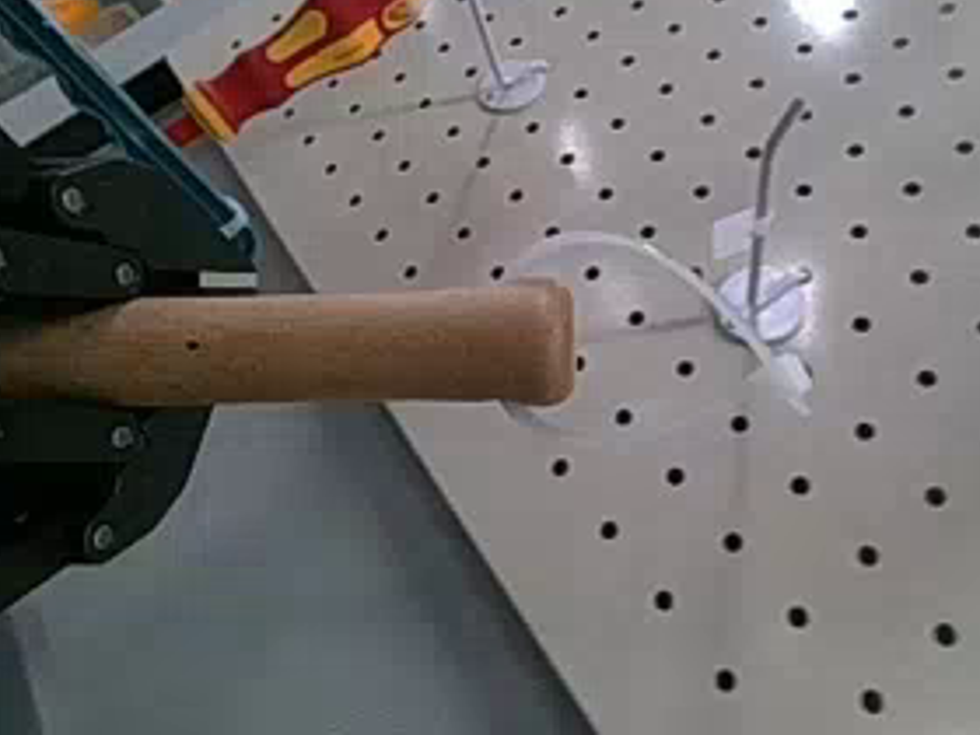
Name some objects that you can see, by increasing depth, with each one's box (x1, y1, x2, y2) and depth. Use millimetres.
1. white zip tie: [500, 231, 812, 438], 267 mm
2. metal pegboard hook: [721, 98, 812, 343], 280 mm

